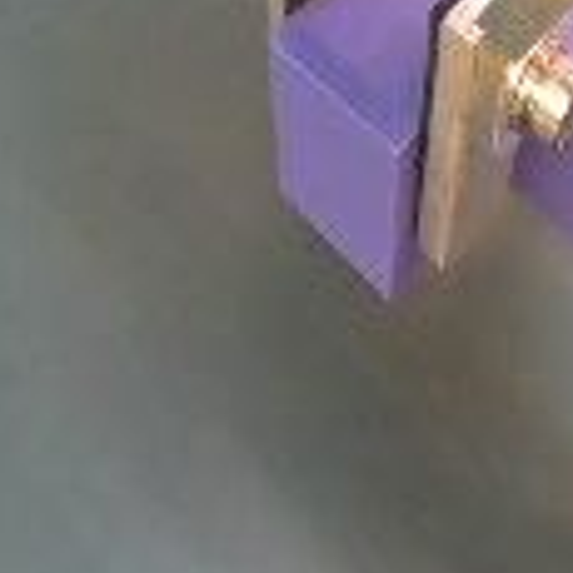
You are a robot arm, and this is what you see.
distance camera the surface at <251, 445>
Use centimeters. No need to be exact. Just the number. 20
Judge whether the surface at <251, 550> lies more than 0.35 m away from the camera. nope
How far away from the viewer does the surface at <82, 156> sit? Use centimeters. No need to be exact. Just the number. 25
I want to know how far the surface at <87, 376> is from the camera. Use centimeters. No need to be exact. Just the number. 21
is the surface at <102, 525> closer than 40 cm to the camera yep
